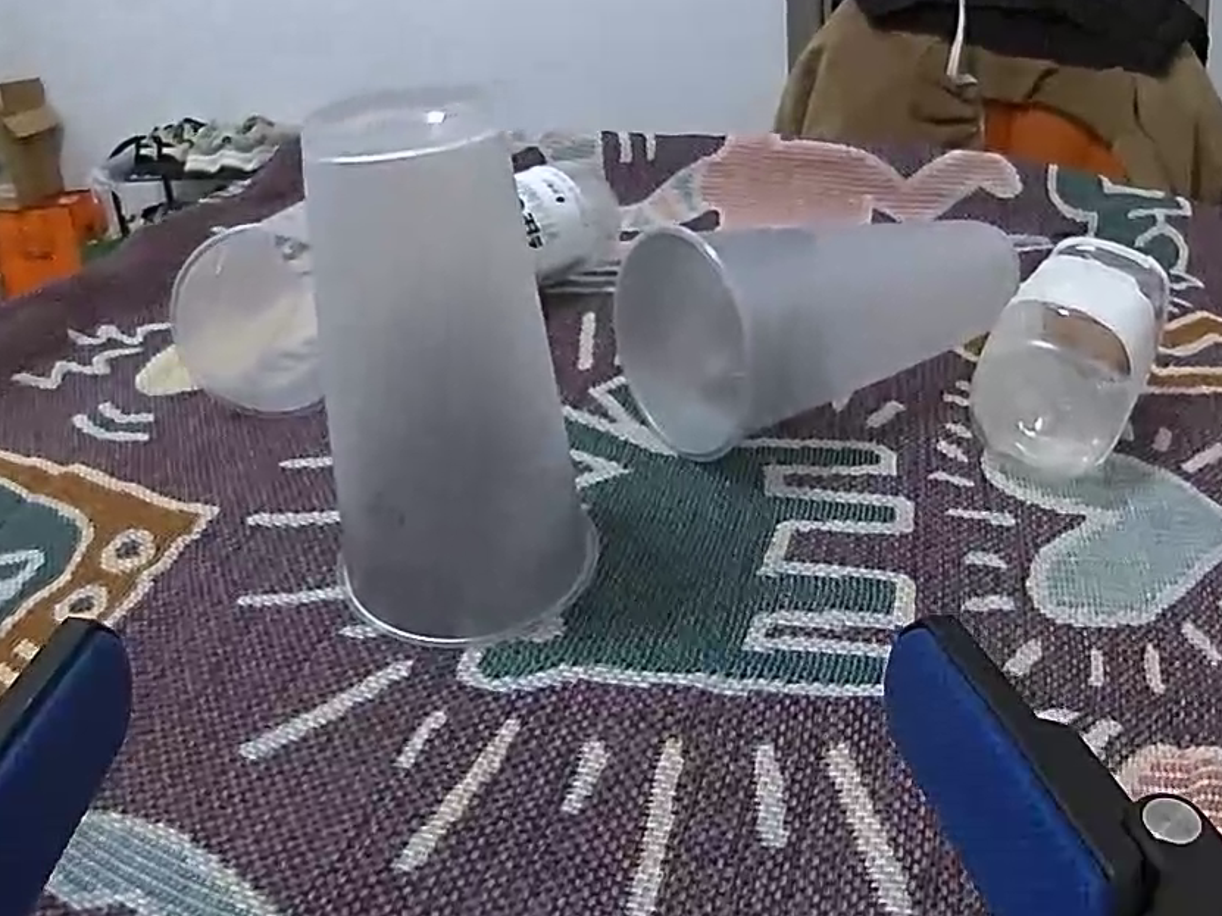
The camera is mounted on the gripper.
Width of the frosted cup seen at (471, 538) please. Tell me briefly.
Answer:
That'd be about 6.3 centimeters.
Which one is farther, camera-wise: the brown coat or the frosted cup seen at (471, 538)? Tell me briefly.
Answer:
The brown coat, it's more distant.
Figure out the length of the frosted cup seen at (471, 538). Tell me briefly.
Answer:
Somewhere around 15.9 centimeters.
